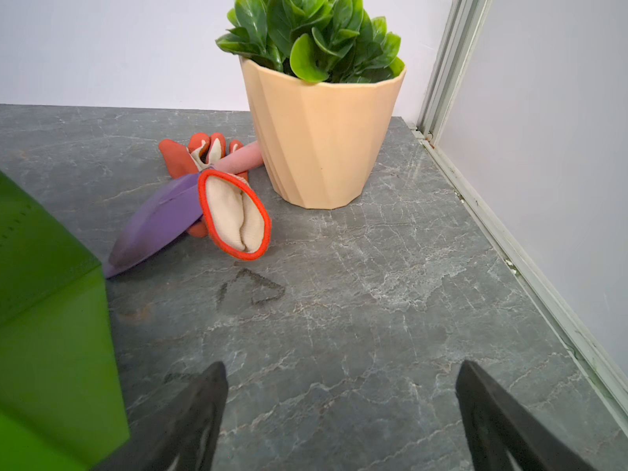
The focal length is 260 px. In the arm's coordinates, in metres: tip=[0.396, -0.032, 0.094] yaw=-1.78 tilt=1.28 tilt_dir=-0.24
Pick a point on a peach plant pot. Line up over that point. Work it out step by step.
Peach plant pot: pixel (320, 125)
Going straight down, the gripper lands at: (331, 435)
Gap right in the image ≈ -0.019 m
Gap up in the image ≈ 0.153 m
Image right, in the arm's axes = (cos(yaw), sin(yaw)) = (cos(-1.78), sin(-1.78)) = (-0.208, -0.978)
Image up, in the arm's axes = (-sin(yaw), cos(yaw)) = (0.978, -0.208)
Move = gap right * image right + gap up * image up = -0.019 * (-0.208, -0.978) + 0.153 * (0.978, -0.208) = (0.154, -0.013) m
Goal = tip + move = (0.396, -0.032) + (0.154, -0.013) = (0.550, -0.045) m
Distance to move = sqrt(0.154^2 + (-0.013)^2) = 0.155 m
Lined up already (within 0.02 m)? 0.155 >= 0.02, so no
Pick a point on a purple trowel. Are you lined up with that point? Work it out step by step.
Purple trowel: pixel (170, 211)
Going straight down, the gripper lands at: (331, 435)
Gap right in the image ≈ -0.138 m
Gap up in the image ≈ 0.130 m
Image right, in the arm's axes = (cos(yaw), sin(yaw)) = (cos(-1.78), sin(-1.78)) = (-0.208, -0.978)
Image up, in the arm's axes = (-sin(yaw), cos(yaw)) = (0.978, -0.208)
Move = gap right * image right + gap up * image up = -0.138 * (-0.208, -0.978) + 0.130 * (0.978, -0.208) = (0.156, 0.108) m
Goal = tip + move = (0.396, -0.032) + (0.156, 0.108) = (0.552, 0.076) m
Distance to move = sqrt(0.156^2 + 0.108^2) = 0.190 m
Lined up (within 0.02 m)? 0.190 >= 0.02, so no
